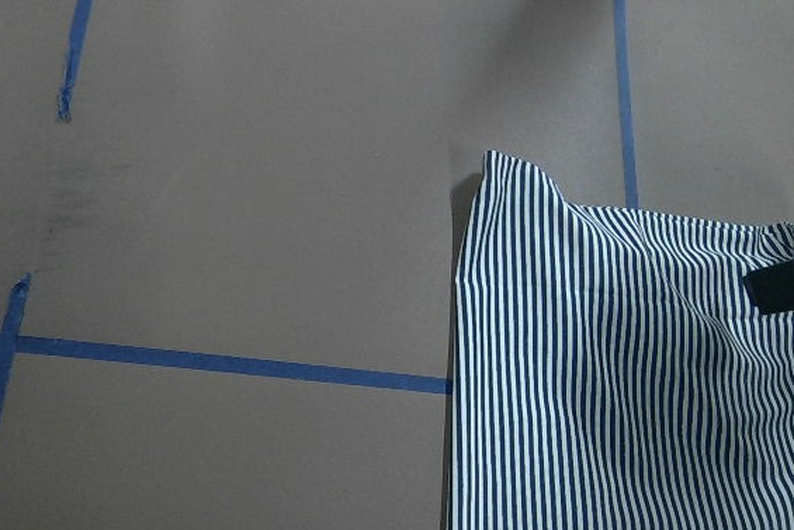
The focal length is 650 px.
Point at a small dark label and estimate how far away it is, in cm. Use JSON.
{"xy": [770, 284], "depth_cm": 40.2}
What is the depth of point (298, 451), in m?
0.385
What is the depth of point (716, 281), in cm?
46.0
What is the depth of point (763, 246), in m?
0.476
